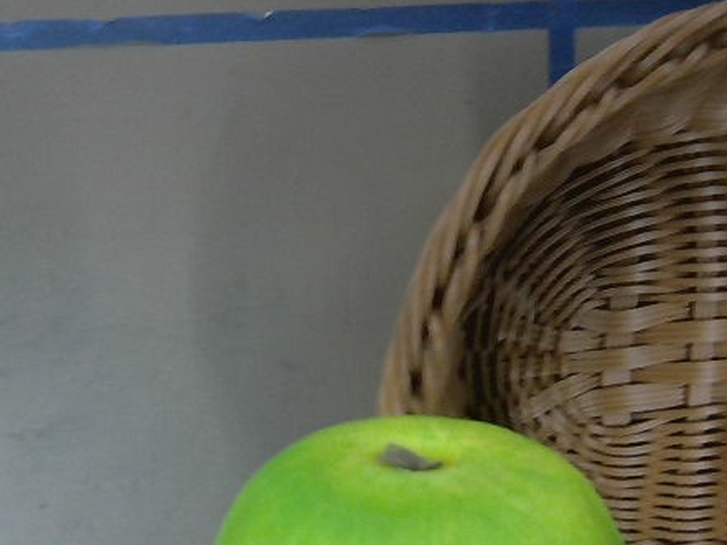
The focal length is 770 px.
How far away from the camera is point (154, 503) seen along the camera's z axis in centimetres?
29.1

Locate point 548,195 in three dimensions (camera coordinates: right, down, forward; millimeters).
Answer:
(67, -28, 282)

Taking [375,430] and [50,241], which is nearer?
[375,430]

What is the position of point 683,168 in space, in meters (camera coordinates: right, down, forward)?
(0.117, -0.038, 0.285)

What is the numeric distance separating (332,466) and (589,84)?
0.136m

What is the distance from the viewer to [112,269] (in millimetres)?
278

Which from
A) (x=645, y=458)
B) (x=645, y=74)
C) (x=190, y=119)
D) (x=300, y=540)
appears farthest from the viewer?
(x=645, y=458)

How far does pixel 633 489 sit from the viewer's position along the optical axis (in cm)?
29.6

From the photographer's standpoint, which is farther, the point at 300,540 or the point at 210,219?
the point at 210,219

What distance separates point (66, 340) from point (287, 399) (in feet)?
0.275

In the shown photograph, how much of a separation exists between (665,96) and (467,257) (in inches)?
3.50

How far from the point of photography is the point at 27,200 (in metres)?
0.272

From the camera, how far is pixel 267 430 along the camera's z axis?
0.955 feet

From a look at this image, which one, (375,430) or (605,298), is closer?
(375,430)

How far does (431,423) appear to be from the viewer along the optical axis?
15.6 cm

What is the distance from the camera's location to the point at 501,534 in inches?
4.75

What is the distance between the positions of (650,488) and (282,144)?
0.194 meters

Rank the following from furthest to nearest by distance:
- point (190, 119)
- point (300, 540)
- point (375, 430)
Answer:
point (190, 119), point (375, 430), point (300, 540)

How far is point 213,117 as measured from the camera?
0.275 metres

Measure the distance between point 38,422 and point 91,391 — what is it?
2.3cm

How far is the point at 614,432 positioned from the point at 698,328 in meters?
0.051

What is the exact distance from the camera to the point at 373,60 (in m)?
0.278

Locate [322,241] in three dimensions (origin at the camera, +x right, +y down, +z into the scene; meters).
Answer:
(-0.015, -0.012, 0.284)
